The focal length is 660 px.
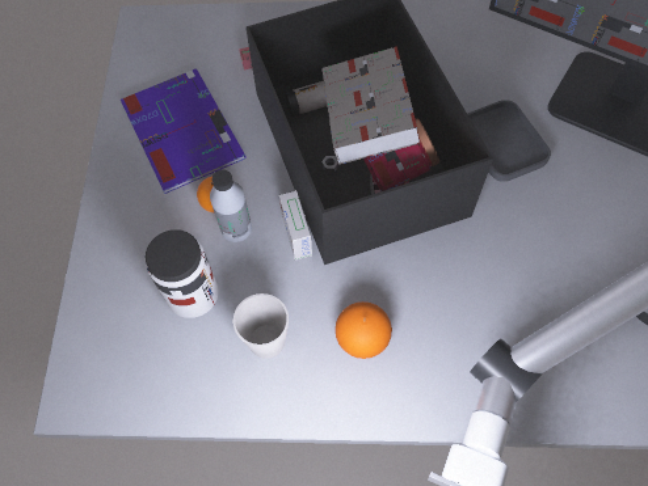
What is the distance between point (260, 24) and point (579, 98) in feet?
1.915

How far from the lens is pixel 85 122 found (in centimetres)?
209.5

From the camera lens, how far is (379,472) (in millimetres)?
1597

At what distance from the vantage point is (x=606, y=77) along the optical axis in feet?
4.018

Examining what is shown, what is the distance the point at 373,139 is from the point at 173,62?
20.50 inches

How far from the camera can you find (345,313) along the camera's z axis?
3.161 feet

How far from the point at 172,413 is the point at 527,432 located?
513 millimetres

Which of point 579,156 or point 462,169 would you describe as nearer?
point 462,169

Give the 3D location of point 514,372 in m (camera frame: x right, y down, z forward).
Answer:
(0.245, 0.167, 0.862)

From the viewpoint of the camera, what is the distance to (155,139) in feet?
3.877

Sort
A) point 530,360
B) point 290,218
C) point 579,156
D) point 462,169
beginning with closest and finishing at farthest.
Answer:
1. point 530,360
2. point 462,169
3. point 290,218
4. point 579,156

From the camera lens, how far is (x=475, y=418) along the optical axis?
84.2 cm

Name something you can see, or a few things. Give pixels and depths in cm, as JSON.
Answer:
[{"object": "cup", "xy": [261, 324], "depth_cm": 101.8}, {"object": "box", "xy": [295, 225], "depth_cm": 102.7}, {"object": "bottle", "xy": [230, 207], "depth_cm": 99.7}, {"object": "tray", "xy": [509, 140], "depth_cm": 117.4}]

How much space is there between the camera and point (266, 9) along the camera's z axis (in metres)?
1.337

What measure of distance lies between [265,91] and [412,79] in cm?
26.1

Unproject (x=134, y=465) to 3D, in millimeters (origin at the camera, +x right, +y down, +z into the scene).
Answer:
(-468, 551, 1609)

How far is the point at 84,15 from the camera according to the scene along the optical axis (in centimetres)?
231.4
